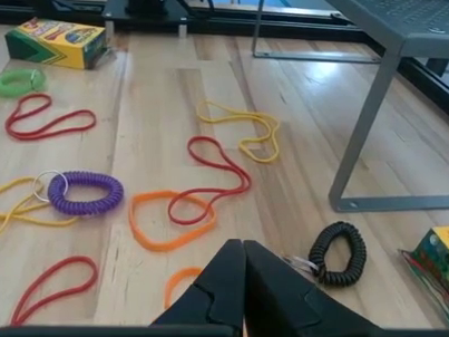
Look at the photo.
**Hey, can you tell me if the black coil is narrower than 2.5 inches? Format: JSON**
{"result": true}

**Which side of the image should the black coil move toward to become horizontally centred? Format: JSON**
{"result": "left"}

